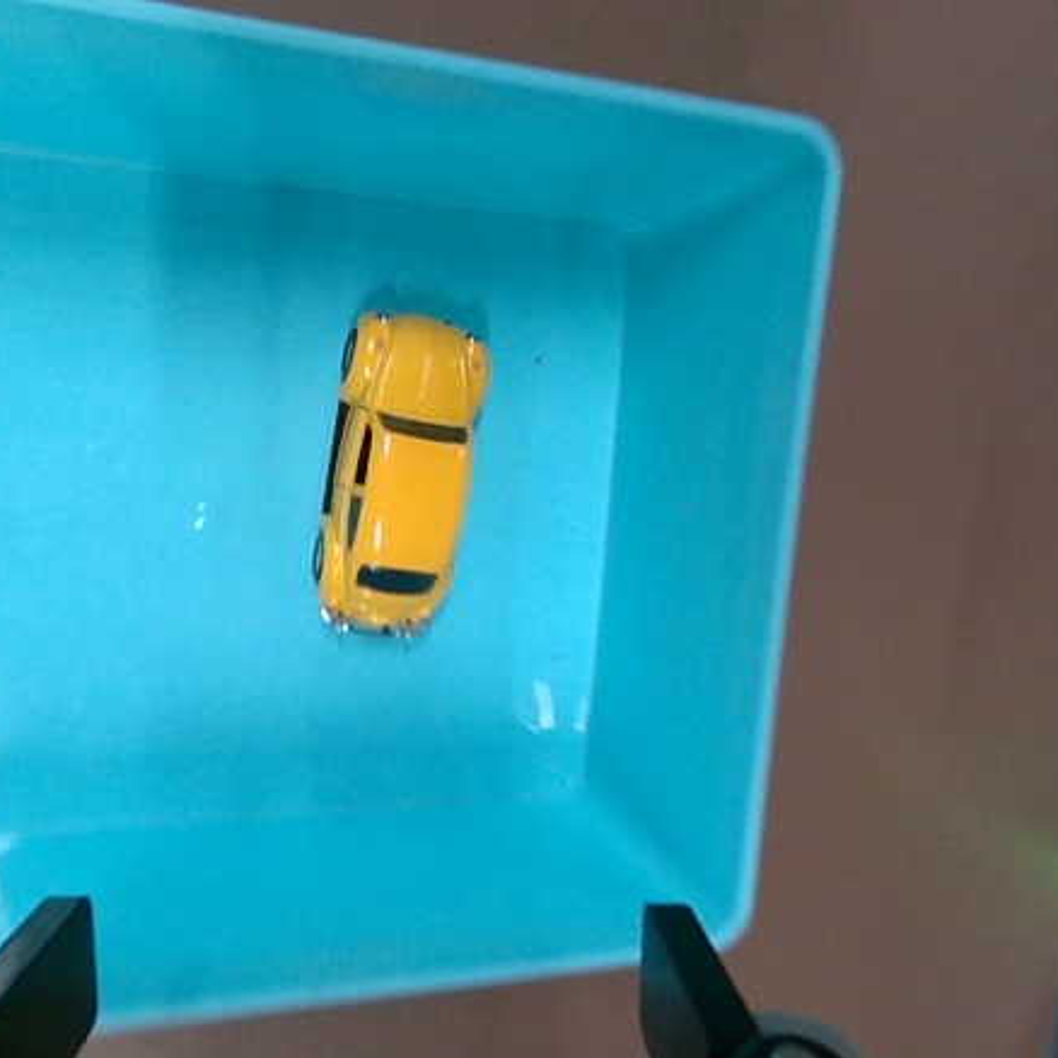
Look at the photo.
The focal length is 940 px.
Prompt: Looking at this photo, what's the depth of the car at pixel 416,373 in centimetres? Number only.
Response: 30.0

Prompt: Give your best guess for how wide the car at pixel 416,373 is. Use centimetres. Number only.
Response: 4.8

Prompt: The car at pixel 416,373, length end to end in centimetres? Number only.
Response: 10.6

